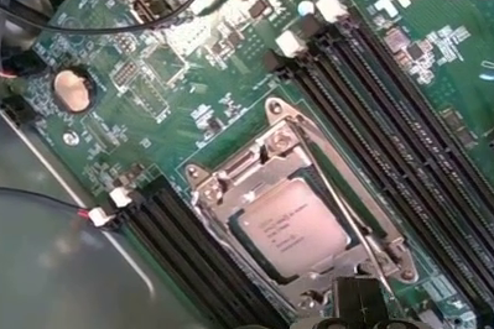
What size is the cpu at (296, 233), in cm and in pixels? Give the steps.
Actual size ~ 4.2 cm
Edge pixels: (264, 193), (321, 264)
Size in pixels = sqrt((321 - 264)**2 + (264 - 193)**2) = 91 px
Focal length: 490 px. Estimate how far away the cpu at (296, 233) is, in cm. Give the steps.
Depth = focal length * actual size / size in pixels = 490 * 4.2 / 91 = 22.6 cm
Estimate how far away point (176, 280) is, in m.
0.26
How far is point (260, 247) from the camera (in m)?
0.23
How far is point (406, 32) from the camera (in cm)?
18.3
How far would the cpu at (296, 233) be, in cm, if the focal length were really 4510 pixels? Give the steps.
Depth = focal length * actual size / size in pixels = 4510 * 4.2 / 91 = 208.2 cm
